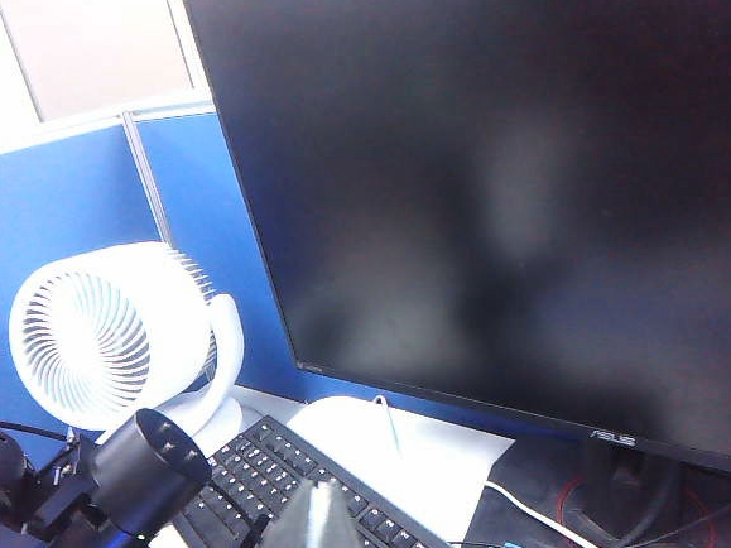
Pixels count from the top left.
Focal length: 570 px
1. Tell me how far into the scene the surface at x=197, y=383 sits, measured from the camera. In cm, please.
It's about 72.7 cm away.
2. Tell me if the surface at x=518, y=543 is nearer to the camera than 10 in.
No
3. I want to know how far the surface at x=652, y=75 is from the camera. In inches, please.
It's roughly 11.4 in from the lens.
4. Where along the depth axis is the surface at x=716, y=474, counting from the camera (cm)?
Close to 48.7 cm.
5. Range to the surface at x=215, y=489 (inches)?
The camera is 23.5 in from the surface at x=215, y=489.
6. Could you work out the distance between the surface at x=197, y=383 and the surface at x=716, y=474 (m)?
Around 0.563 m, point to point.
